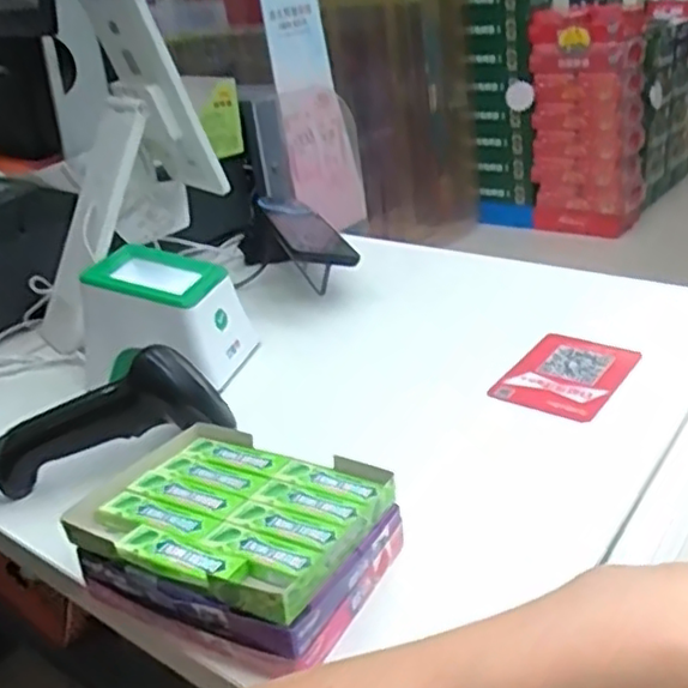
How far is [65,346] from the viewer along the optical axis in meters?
0.82

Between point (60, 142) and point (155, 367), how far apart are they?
565 millimetres

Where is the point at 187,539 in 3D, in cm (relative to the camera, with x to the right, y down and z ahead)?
(-8.9, 11.2, 45.4)

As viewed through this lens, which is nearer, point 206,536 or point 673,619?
point 673,619

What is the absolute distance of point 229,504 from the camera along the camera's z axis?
481 millimetres

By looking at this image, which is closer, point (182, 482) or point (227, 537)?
point (227, 537)

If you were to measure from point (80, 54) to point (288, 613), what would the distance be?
2.934 ft

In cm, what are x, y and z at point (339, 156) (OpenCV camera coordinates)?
(-0.6, -30.2, 120.7)

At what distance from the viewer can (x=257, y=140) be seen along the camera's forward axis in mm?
1088

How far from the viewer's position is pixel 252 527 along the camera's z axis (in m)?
0.46

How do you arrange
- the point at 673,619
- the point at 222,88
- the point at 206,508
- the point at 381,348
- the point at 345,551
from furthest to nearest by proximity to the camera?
the point at 222,88 > the point at 381,348 > the point at 206,508 > the point at 345,551 > the point at 673,619

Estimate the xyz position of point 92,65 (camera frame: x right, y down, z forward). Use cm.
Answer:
(-35.2, -39.3, 107.4)

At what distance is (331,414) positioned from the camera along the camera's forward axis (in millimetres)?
879

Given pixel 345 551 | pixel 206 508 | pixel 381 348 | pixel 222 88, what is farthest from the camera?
pixel 222 88

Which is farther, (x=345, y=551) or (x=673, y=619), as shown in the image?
(x=345, y=551)

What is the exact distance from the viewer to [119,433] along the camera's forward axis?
627mm

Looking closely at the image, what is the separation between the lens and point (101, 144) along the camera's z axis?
2.880 feet

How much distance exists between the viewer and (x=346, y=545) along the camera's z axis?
0.43 meters

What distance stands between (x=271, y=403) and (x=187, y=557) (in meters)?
0.35

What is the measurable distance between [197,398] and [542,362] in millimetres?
302

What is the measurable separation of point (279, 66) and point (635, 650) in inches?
40.60

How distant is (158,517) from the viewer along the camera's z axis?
1.555ft

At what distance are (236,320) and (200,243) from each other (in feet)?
1.15
